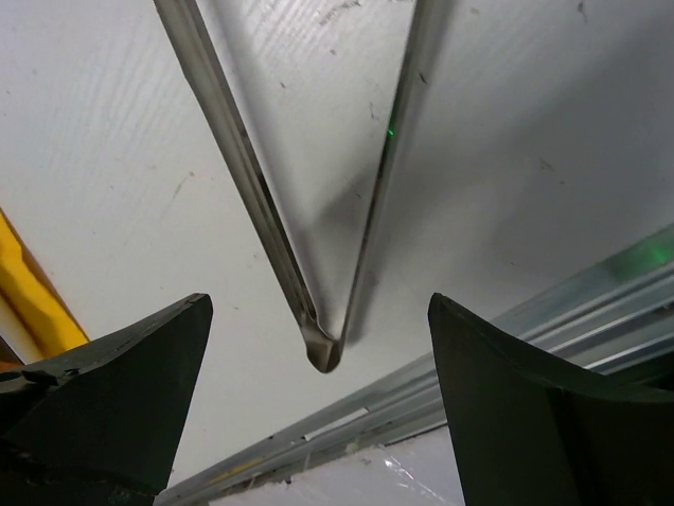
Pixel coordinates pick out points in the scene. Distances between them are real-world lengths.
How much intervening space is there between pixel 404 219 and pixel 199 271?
124 mm

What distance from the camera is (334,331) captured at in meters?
0.237

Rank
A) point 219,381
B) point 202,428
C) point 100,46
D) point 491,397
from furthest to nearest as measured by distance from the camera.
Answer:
point 202,428, point 219,381, point 100,46, point 491,397

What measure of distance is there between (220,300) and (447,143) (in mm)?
159

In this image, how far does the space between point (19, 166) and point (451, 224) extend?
0.234m

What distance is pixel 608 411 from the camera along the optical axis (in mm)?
54

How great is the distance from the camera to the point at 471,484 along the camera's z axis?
4.22 inches

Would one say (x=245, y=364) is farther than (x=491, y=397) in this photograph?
Yes

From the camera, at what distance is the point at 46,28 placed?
6.98 inches

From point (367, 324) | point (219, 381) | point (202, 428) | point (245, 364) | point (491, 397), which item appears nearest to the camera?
point (491, 397)

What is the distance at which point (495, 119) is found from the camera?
0.150 m

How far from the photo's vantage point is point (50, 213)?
0.801 feet

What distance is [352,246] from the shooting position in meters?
0.199

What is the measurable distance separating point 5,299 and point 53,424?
11.27 inches

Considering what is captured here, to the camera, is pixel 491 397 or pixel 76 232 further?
pixel 76 232

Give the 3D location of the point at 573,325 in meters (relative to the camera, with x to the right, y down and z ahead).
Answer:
(0.118, 0.036, 0.204)

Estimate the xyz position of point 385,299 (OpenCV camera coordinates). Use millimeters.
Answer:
(25, 24, 213)

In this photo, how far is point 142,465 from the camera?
3.95 inches

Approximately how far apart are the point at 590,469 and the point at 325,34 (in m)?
0.148

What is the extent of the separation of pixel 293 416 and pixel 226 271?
133 mm

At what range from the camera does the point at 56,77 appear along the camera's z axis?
0.190m

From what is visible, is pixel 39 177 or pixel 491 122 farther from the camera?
pixel 39 177

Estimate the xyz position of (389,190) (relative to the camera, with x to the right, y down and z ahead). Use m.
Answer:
(0.022, -0.027, 0.177)
